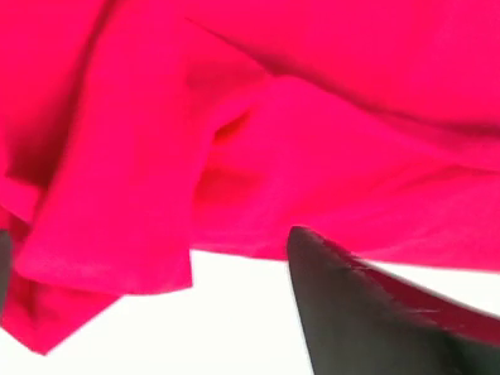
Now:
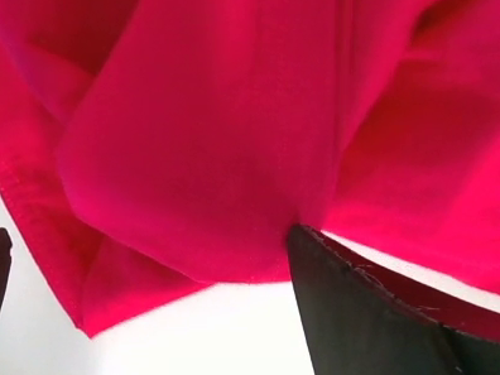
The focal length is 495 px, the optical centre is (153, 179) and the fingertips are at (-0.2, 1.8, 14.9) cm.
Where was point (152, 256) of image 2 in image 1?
[90, 290]
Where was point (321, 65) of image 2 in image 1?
[180, 169]
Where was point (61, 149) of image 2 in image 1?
[30, 239]
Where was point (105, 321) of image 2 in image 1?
[54, 341]
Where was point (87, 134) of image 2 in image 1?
[52, 229]
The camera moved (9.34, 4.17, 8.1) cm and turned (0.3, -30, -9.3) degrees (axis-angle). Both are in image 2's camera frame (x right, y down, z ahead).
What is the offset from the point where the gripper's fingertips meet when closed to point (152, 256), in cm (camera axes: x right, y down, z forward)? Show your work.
Match in image 1: (90, 290)
Lens distortion: small
Without the rotation = (90, 290) rotated by (-0.3, 30, 9.3) degrees = (340, 310)
Shift in x = 340 - 152 = 188 px
Pixels from centre = 340 - 153 = 187 px
Depth = (focal length * move right - pixels from centre * move ahead) / shift = (495 * 9.34 - 187 * 8.1) / 188 = (4623.3 - 1514.7) / 188 = 3108.6 / 188 = 16.5 cm
Right of the camera = (x - centre x) * depth / focal length = (152 - 153) * 16.5 / 495 = 0.0 cm
Down from the camera = (y - centre y) * depth / focal length = (256 - 179) * 16.5 / 495 = 2.6 cm
Offset = (right, down, depth) - fingertips = (0.0, 2.6, 16.5) - (-0.2, 1.8, 14.9) = (0.2, 0.8, 1.6) cm
Is that point where the fingertips would close? maybe
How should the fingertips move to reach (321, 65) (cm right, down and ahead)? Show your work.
Match in image 1: (180, 169)
Lens distortion: small
Without the rotation = (180, 169) rotated by (-0.3, 30, 9.3) degrees = (476, 200)
Shift in x = 476 - 321 = 155 px
Pixels from centre = 476 - 153 = 323 px
Depth = (focal length * move right - pixels from centre * move ahead) / shift = (495 * 9.34 - 323 * 8.1) / 155 = (4623.3 - 2616.3) / 155 = 2007 / 155 = 12.9 cm
Right of the camera = (x - centre x) * depth / focal length = (321 - 153) * 12.9 / 495 = 4.4 cm
Down from the camera = (y - centre y) * depth / focal length = (65 - 179) * 12.9 / 495 = -3.0 cm
Offset = (right, down, depth) - fingertips = (4.4, -3.0, 12.9) - (-0.2, 1.8, 14.9) = (4.6, -4.8, -2.0) cm
Is that point where the fingertips would close? no
